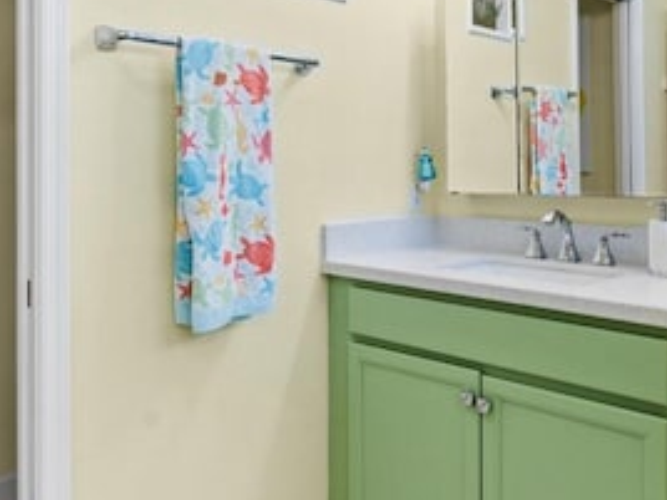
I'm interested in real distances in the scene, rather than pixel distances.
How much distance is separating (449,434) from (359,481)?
381 millimetres

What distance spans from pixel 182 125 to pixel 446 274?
2.39 ft

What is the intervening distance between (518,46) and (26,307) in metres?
1.55

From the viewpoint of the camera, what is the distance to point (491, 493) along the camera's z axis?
181 centimetres

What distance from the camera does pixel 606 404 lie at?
1577 mm

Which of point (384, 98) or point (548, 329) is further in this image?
point (384, 98)

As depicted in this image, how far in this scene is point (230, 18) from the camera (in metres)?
1.83

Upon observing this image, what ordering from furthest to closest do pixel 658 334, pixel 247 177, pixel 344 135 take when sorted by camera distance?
1. pixel 344 135
2. pixel 247 177
3. pixel 658 334

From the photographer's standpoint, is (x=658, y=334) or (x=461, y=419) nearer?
(x=658, y=334)

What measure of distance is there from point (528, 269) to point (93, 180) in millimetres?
1207

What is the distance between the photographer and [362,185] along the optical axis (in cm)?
224

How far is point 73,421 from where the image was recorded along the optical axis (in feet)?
5.32

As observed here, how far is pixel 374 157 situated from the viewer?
228 cm

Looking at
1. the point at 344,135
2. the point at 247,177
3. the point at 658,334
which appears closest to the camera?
the point at 658,334

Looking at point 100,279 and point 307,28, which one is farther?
point 307,28

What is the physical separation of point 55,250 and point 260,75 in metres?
0.64

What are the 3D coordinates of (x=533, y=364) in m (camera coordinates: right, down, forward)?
(0.44, 0.24, 1.68)

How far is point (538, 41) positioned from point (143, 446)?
1.55 m

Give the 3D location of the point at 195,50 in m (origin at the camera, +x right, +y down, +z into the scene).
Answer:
(-0.32, -0.46, 1.65)

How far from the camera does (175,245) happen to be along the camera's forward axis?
5.81 ft

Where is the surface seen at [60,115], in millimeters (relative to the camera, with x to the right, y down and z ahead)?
(-565, -282, 1507)

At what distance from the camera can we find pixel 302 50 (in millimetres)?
2013

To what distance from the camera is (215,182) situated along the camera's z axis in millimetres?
1711
